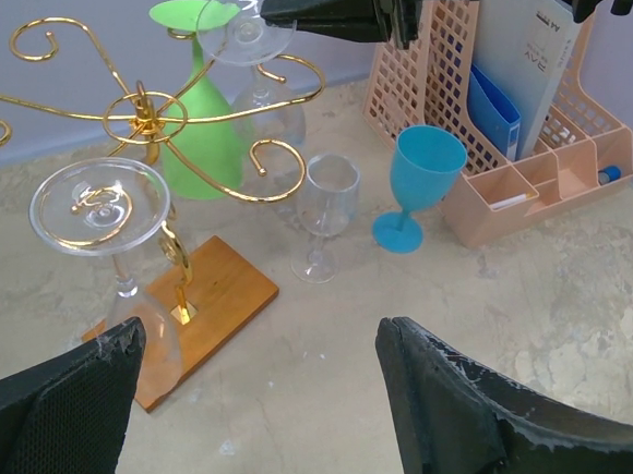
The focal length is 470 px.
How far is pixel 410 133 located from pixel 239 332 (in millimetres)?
323

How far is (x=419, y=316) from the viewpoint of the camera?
2.028 ft

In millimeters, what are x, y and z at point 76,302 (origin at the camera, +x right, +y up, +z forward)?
(-302, -82, 574)

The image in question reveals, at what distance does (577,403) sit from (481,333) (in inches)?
5.26

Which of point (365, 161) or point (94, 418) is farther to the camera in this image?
point (365, 161)

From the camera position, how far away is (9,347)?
1.738ft

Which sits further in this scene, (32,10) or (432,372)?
(32,10)

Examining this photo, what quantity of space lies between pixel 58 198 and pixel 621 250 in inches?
30.40

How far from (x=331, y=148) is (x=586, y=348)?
0.47 meters

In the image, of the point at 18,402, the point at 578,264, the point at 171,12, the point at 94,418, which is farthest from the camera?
the point at 578,264

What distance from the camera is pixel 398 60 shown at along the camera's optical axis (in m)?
0.71

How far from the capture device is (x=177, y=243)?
17.03 inches

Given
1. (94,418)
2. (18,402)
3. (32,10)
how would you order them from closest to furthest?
(18,402) → (94,418) → (32,10)

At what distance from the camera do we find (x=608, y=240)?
0.73m

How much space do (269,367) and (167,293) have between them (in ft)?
0.51

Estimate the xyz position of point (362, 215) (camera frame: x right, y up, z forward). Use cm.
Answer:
(6.9, 3.3, 71.1)

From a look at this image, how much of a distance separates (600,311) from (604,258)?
0.10 metres

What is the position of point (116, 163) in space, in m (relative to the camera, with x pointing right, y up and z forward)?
(-0.112, 0.041, 0.257)

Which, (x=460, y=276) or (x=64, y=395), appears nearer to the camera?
(x=64, y=395)

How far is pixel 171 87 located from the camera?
77.0cm

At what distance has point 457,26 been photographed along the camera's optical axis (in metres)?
0.69

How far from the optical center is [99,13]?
24.91 inches

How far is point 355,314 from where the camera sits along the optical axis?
1.997 ft
